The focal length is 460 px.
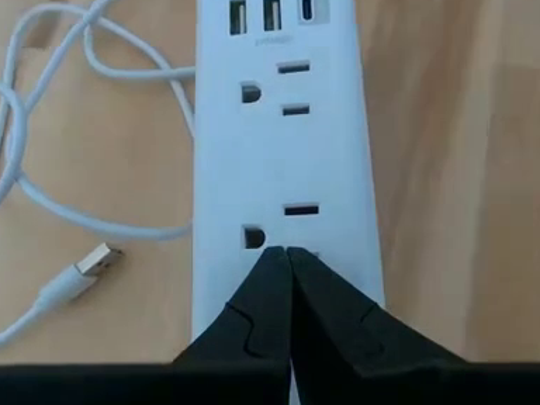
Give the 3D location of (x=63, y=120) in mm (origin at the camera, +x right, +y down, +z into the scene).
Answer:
(-82, -33, 175)

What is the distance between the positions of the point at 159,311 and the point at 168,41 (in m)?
0.105

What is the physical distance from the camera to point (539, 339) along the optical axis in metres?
0.137

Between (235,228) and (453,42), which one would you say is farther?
(453,42)

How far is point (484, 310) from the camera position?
0.141 metres

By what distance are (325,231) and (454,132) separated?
2.84 inches

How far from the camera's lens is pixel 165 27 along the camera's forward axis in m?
0.180

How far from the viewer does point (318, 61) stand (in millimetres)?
120

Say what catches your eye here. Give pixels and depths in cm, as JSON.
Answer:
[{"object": "loose USB plug", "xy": [90, 263], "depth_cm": 15.6}, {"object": "white power strip", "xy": [281, 144], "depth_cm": 11.6}]

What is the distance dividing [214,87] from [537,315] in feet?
0.377

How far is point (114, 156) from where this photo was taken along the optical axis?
0.169m

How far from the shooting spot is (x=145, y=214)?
0.162 m

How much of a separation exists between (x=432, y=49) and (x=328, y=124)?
0.234 ft

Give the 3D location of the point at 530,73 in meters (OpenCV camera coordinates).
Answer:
(0.088, -0.044, 0.157)

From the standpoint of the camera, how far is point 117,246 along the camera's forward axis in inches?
6.32

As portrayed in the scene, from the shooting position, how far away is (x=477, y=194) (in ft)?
0.490
